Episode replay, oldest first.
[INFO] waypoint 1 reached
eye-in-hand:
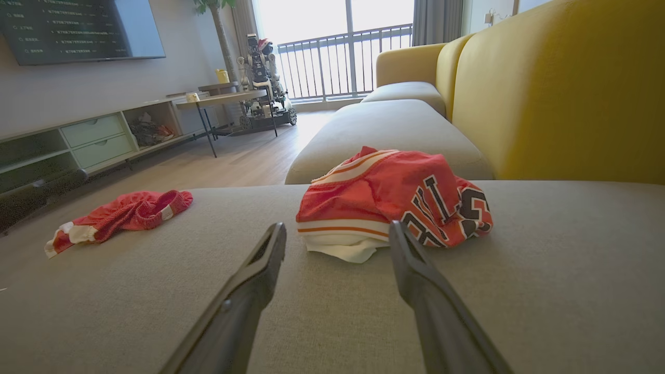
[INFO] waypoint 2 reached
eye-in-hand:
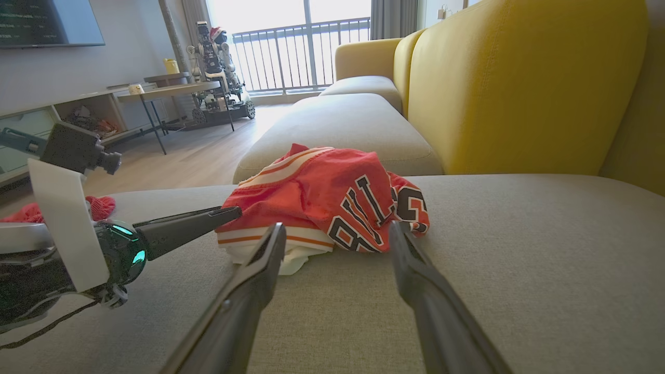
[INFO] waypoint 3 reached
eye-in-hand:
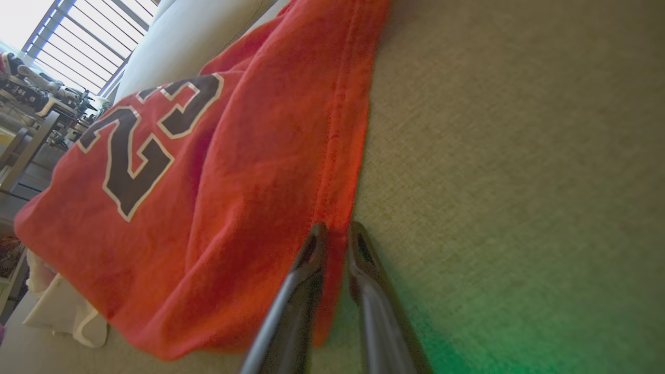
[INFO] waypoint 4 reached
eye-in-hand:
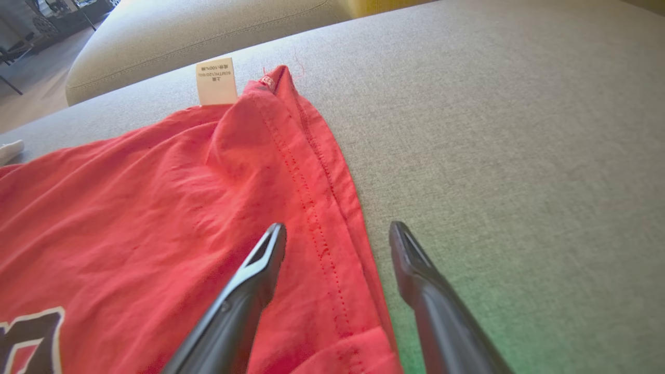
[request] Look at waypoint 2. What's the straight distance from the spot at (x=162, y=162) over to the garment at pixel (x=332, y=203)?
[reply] 2.00 m.
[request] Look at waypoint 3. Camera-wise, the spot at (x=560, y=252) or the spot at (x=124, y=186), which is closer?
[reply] The spot at (x=560, y=252).
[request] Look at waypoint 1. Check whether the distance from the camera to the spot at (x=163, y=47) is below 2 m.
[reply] No.
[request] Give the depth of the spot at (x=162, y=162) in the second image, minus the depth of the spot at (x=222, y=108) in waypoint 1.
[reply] -1.23 m.
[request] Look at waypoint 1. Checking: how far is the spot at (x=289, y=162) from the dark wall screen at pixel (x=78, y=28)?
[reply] 1.95 m.
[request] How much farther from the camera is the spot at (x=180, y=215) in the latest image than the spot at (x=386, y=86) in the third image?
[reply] 0.02 m.
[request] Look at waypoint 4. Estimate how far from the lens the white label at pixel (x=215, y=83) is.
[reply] 0.18 m.
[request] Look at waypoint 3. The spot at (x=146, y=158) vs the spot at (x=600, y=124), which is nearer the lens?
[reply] The spot at (x=600, y=124).
